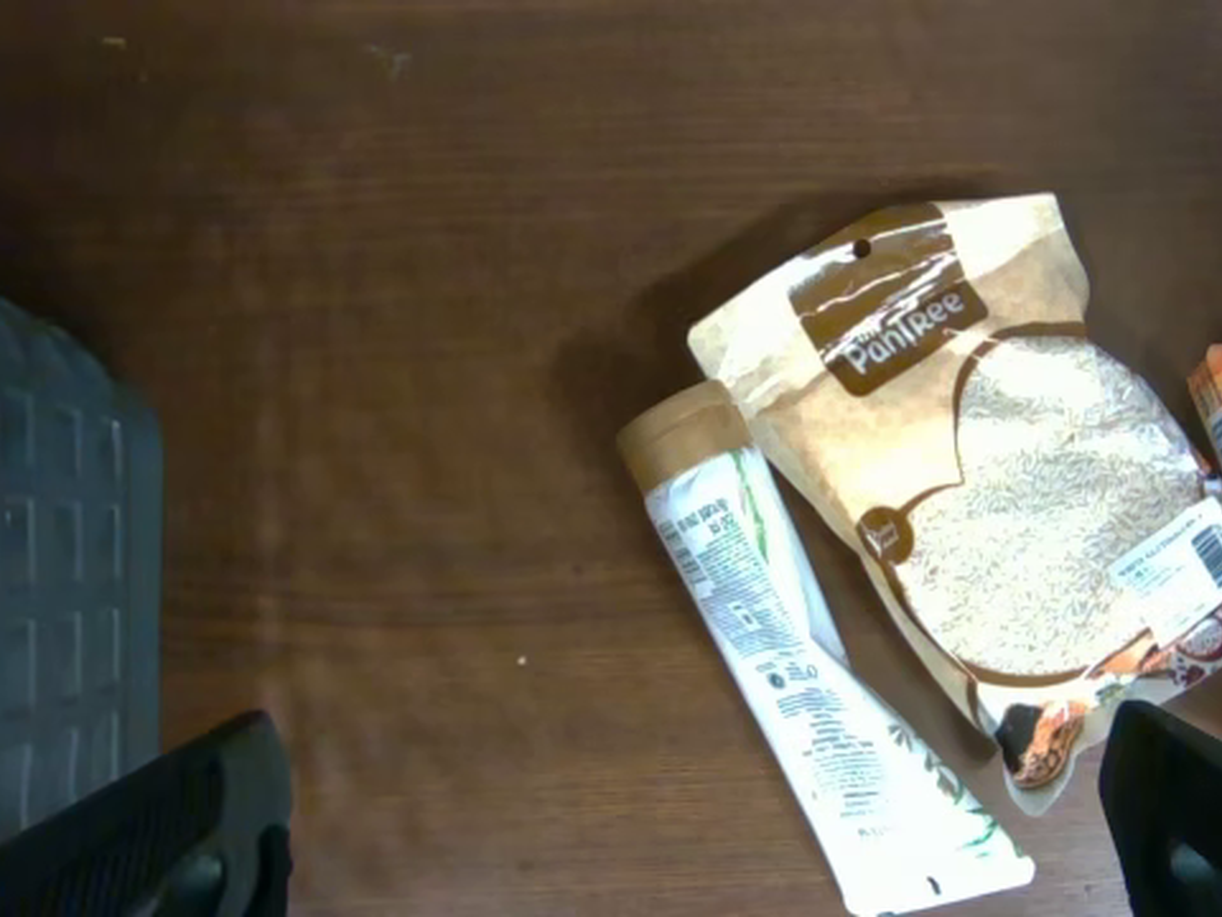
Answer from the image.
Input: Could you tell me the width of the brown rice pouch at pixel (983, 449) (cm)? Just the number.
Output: 13
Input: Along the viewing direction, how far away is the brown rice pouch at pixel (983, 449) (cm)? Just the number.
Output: 33
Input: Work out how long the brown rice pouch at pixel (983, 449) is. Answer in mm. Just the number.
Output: 224
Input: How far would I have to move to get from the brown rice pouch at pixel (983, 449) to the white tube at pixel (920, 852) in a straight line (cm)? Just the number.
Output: 15
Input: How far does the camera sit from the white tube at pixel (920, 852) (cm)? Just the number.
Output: 30
